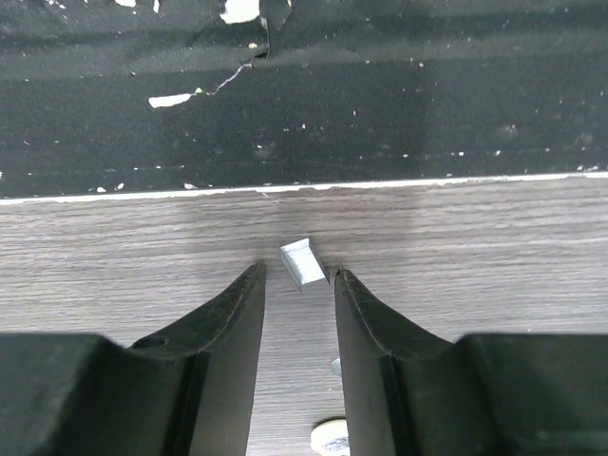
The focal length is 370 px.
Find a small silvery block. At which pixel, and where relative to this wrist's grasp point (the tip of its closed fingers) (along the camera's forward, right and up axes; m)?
(302, 263), offset (0.000, 0.002, 0.004)

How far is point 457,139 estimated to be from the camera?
0.393 ft

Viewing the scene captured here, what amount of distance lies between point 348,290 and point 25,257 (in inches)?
5.03

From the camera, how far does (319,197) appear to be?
132 mm

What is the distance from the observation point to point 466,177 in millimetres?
128

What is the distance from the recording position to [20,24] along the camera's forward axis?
0.325ft

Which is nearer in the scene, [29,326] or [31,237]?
[31,237]

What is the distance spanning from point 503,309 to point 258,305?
0.115 m

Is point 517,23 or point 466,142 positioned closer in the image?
point 517,23

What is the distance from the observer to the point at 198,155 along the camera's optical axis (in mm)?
122

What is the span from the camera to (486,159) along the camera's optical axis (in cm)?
12.4

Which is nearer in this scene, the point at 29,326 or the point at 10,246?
the point at 10,246

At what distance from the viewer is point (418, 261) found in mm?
150

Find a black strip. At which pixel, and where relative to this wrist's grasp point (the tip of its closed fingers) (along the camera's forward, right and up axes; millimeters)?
(304,95), offset (-38, 2, 57)

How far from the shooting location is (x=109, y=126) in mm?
116

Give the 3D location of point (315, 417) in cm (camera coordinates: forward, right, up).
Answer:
(21.8, 0.6, -11.2)

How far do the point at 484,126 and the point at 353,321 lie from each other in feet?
0.251

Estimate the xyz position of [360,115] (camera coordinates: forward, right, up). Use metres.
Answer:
(0.115, 0.017, 0.035)

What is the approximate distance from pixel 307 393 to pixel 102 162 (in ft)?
0.508
